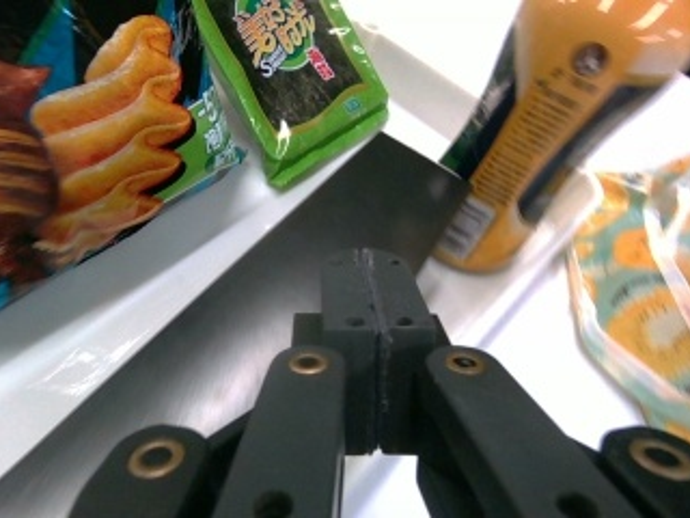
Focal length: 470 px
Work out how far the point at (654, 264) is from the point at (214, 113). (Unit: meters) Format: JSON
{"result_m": 0.221}
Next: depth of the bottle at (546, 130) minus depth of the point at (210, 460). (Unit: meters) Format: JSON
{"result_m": 0.123}
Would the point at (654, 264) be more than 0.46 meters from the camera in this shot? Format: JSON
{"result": false}
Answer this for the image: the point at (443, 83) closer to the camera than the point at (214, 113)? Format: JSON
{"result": false}
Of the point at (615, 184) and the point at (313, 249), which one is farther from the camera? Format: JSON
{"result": "point at (615, 184)"}
